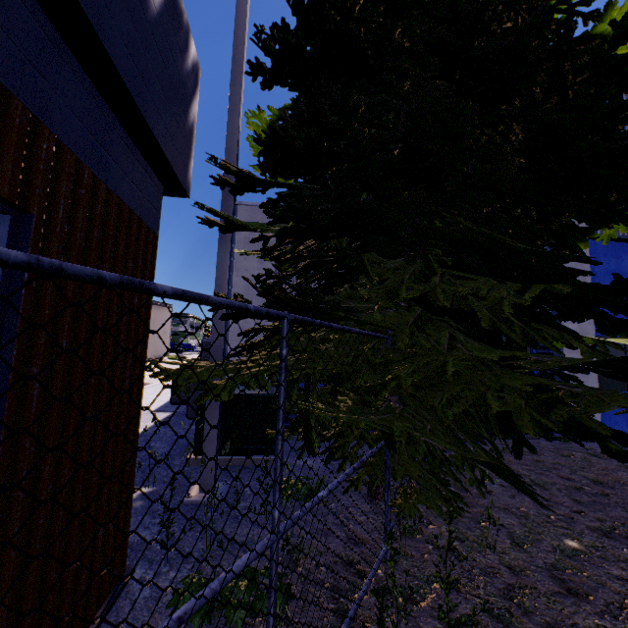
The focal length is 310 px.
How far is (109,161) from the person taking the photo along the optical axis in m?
2.11

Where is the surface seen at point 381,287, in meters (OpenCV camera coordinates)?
(0.69, -0.27, 3.20)

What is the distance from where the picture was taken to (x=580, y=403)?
1981 mm

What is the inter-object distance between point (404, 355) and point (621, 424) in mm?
8986

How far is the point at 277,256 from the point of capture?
18.9ft

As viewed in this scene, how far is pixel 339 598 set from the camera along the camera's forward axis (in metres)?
2.55

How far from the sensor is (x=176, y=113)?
9.05ft

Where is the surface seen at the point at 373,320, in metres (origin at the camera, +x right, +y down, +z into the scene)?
(0.61, 0.07, 3.22)

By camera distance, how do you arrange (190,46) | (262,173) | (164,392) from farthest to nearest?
(164,392), (262,173), (190,46)

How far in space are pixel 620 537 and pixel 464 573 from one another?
7.30ft

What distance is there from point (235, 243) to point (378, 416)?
19.4ft

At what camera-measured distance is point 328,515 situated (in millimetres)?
3672

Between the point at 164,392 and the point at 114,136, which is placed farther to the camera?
the point at 164,392

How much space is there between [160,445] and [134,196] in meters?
5.01

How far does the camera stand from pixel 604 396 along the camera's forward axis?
2.11 metres

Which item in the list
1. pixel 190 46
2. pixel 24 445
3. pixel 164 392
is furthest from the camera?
pixel 164 392

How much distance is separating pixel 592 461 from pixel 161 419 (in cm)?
935

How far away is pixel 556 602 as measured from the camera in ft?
8.49

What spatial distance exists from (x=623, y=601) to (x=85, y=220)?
5016mm

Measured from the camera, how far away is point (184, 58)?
9.57 ft

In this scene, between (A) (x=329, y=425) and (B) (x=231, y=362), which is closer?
(A) (x=329, y=425)

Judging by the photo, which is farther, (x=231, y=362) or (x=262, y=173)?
(x=262, y=173)

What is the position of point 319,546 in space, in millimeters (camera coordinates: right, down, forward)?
(55, 2354, 3186)
